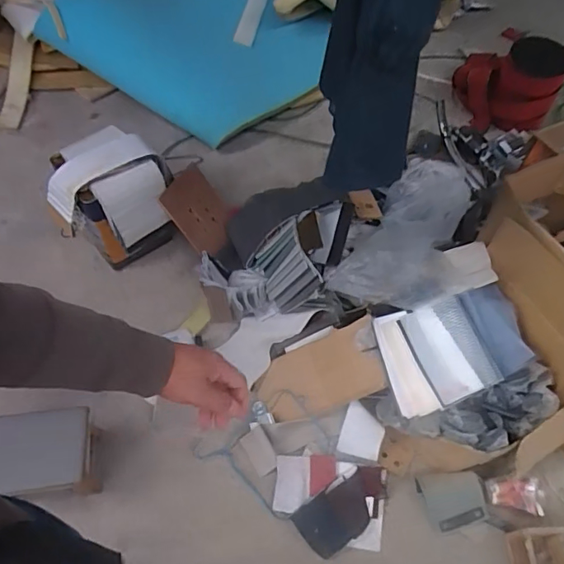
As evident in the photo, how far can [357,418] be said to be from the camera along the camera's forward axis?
138.8 centimetres

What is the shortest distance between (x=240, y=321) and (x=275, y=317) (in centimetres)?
11.7

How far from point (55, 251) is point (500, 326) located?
140.7cm

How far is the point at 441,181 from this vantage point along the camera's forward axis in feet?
5.443

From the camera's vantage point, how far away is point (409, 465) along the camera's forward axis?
1.393 meters

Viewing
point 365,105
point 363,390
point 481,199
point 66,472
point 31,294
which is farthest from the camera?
point 481,199

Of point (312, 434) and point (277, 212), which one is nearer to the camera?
point (312, 434)

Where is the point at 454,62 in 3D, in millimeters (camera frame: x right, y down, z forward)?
(764, -971, 2271)

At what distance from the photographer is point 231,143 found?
2.066 meters

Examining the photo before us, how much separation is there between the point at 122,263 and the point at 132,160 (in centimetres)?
37.7

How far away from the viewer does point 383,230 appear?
162.0 cm

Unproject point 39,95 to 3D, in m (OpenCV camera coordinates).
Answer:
(-1.048, -0.806, 2.216)

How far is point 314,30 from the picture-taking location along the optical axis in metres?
2.027

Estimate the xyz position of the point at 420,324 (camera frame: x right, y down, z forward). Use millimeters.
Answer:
(355, 108, 1312)

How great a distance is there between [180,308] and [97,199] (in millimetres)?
481

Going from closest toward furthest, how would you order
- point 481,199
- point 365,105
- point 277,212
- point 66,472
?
1. point 365,105
2. point 66,472
3. point 277,212
4. point 481,199

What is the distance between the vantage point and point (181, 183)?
5.370 ft

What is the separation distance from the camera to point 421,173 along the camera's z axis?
177.4cm

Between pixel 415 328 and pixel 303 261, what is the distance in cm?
36.3

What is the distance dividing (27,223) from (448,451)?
1.478m

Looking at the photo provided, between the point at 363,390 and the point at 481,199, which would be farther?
the point at 481,199

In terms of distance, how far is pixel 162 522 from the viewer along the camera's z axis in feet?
4.308

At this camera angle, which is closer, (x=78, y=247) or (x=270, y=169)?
(x=78, y=247)
